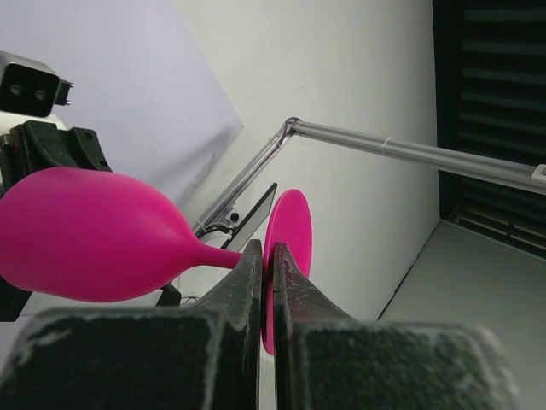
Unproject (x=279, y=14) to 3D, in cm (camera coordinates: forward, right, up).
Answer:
(96.0, 2.1, 55.9)

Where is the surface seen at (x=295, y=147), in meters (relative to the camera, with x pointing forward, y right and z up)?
(1.186, 0.083, 0.212)

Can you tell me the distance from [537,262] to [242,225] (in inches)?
104.61

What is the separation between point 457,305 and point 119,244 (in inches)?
108.44

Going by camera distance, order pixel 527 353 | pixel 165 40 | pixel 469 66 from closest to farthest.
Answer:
pixel 165 40 → pixel 469 66 → pixel 527 353

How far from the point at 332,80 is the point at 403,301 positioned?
1.944 metres

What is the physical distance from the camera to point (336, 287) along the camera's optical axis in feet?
5.963

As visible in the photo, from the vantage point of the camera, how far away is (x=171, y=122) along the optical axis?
804mm

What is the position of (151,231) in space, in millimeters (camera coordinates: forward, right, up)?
(172, -62, -12)

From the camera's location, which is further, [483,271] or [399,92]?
[483,271]

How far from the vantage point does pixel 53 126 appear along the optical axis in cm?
26.4

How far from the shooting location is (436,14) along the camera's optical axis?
1.654 m

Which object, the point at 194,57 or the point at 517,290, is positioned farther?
the point at 517,290

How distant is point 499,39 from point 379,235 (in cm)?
121.1

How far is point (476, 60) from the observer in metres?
1.871

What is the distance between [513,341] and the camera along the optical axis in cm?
217.1

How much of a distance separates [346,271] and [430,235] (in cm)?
140.7

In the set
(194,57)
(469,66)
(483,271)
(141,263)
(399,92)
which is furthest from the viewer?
(483,271)

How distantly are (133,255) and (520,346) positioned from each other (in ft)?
8.965

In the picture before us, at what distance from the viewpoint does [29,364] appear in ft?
0.113

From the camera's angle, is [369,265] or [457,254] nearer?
[369,265]

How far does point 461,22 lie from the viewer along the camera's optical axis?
70.91 inches

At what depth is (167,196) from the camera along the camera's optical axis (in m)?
0.864
